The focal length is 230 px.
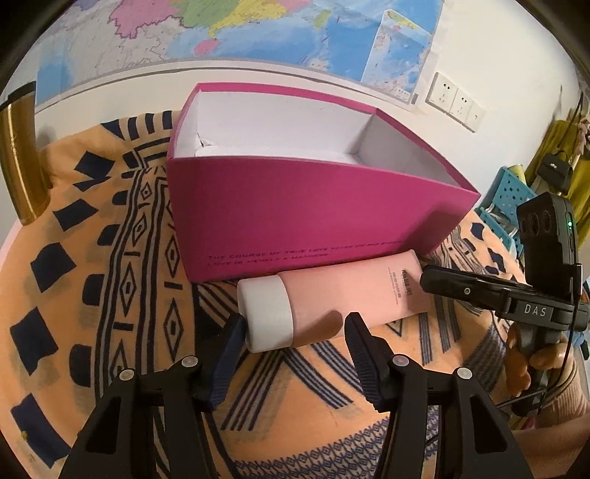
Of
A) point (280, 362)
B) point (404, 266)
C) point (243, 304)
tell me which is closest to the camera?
point (243, 304)

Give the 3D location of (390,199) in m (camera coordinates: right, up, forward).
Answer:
(0.068, 0.044, 0.151)

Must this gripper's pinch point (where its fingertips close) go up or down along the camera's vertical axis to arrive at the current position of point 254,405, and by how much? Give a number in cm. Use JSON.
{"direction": "down", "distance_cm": 5.6}

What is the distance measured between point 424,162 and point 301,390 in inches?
12.04

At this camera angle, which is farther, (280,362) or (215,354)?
(280,362)

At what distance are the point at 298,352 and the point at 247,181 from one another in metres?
0.116

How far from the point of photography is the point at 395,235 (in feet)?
0.643

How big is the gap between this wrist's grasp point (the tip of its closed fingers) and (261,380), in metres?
0.049

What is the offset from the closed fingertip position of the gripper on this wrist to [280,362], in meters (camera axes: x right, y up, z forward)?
(-0.011, -0.035, 0.013)

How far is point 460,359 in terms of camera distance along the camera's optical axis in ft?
0.549

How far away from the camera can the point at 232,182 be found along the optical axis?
106 mm

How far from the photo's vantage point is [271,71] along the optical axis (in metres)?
0.272

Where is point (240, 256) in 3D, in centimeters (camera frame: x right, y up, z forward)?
(-3.9, 0.2, 15.6)

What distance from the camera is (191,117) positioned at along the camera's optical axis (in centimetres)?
19.2

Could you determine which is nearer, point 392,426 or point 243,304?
point 392,426

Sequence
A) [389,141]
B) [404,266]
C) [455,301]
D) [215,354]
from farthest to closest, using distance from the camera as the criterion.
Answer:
[389,141]
[455,301]
[404,266]
[215,354]

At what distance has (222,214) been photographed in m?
0.121

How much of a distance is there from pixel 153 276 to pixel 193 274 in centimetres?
4.0

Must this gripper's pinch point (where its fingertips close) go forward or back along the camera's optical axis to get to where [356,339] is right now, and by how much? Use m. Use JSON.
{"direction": "back", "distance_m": 0.031}

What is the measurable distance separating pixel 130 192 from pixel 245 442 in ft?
0.933

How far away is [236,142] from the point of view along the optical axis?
0.306m

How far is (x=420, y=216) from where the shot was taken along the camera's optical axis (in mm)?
183

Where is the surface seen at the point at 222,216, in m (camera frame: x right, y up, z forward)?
(-0.041, 0.025, 0.122)

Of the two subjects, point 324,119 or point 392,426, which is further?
point 324,119

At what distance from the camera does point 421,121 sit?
39.8 centimetres

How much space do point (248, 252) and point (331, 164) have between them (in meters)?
0.081

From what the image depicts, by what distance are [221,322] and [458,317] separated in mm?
243
